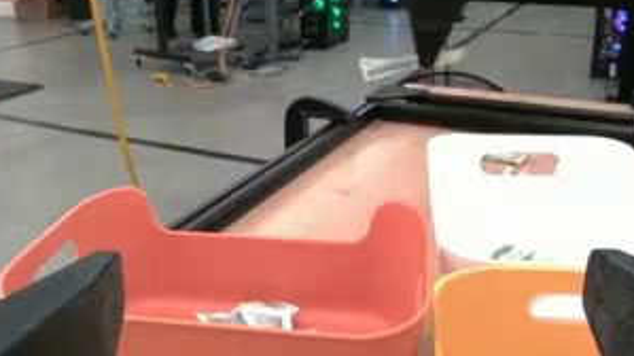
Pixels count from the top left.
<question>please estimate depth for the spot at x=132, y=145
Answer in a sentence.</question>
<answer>The camera is separated from the spot at x=132, y=145 by 272.9 cm.</answer>
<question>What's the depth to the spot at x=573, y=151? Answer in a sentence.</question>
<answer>The spot at x=573, y=151 is at a depth of 48.4 cm.</answer>
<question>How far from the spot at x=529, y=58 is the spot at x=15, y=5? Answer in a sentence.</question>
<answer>The segment joining the spot at x=15, y=5 and the spot at x=529, y=58 has a length of 350.2 cm.</answer>
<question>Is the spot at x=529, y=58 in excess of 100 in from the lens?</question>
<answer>yes</answer>
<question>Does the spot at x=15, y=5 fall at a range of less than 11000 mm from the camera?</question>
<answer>yes</answer>
